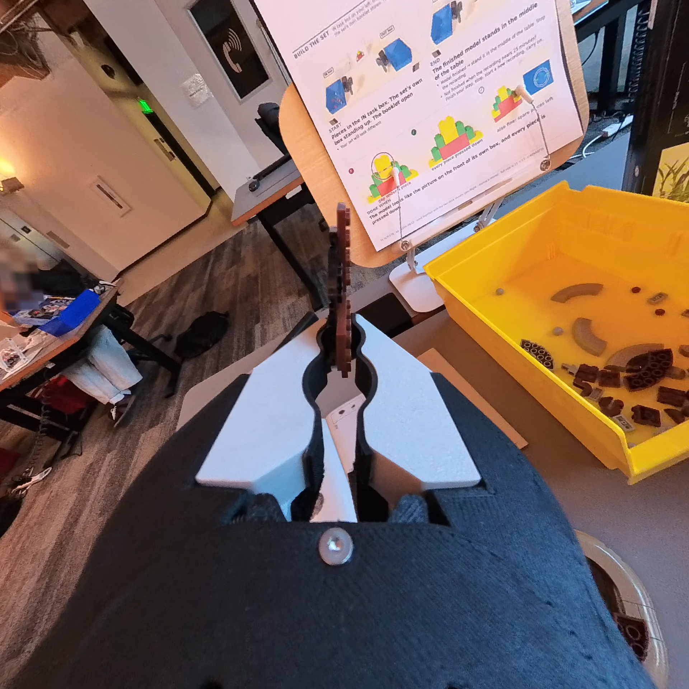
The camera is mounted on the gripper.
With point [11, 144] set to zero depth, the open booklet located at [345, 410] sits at -178.9 in.
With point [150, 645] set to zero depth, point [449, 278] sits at 14.8 in.
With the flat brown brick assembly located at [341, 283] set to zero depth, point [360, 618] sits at -2.7 in.
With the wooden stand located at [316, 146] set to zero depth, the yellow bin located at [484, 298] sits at 3.4 in.
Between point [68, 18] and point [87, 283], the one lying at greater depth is point [68, 18].
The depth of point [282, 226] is 139.3 in.
